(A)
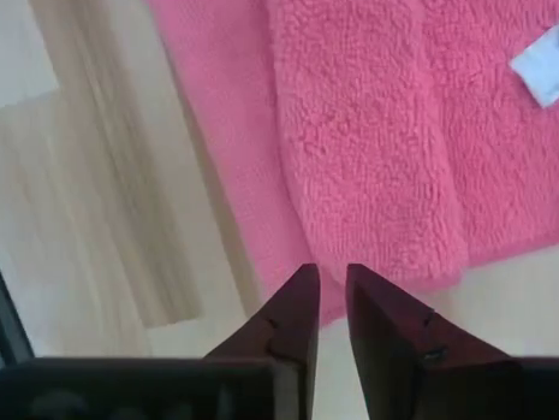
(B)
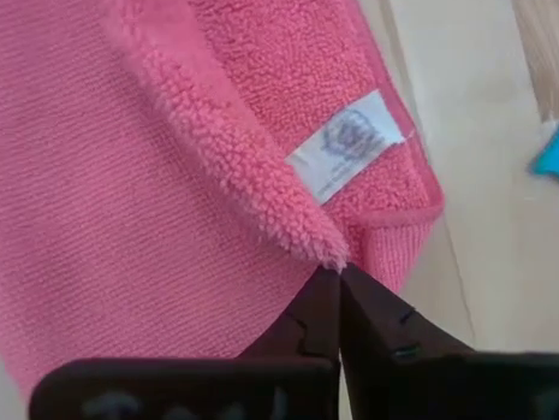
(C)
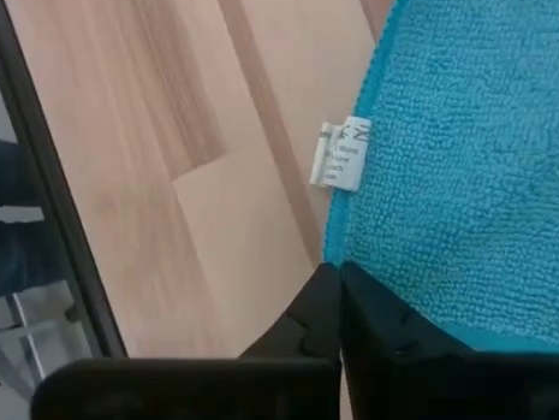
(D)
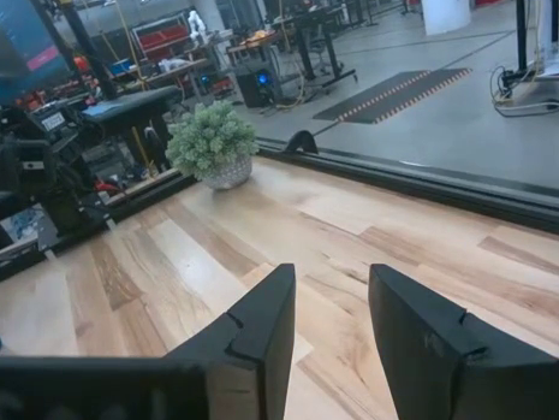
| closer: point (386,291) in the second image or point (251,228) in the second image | point (386,291) in the second image |
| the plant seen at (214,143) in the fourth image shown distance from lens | 24 in |
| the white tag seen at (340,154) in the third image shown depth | 5 in |
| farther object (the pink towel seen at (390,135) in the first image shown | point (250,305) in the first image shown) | point (250,305) in the first image shown |
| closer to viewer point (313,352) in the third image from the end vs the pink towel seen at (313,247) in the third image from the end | point (313,352) in the third image from the end |
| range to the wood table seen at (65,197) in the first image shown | 6 in |
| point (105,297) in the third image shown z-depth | 7 in |
